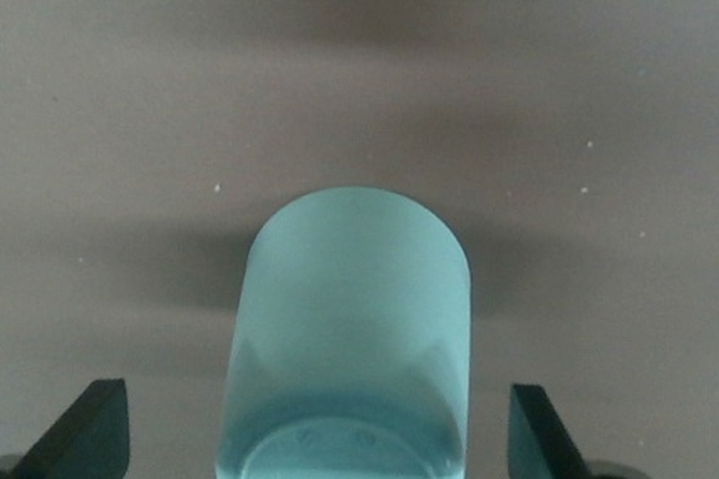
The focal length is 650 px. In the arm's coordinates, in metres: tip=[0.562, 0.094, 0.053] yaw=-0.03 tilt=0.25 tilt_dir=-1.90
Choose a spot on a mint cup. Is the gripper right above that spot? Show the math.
Mint cup: pixel (339, 466)
Going straight down, the gripper lands at: (325, 399)
Error right in the image ≈ 0.006 m
Error up in the image ≈ 0.004 m
Image right, in the arm's axes = (cos(yaw), sin(yaw)) = (cos(-0.03), sin(-0.03)) = (1.000, -0.030)
Image up, in the arm's axes = (-sin(yaw), cos(yaw)) = (0.030, 1.000)
Move = error right × image right + error up × image up = 0.006 × (1.000, -0.030) + 0.004 × (0.030, 1.000) = (0.006, 0.004) m
New position = tip + move = (0.562, 0.094) + (0.006, 0.004) = (0.568, 0.098) m
Distance to move = √(0.006² + 0.004²) = 0.007 m
Lined up (within 0.02 m)? 0.007 < 0.02, so yes
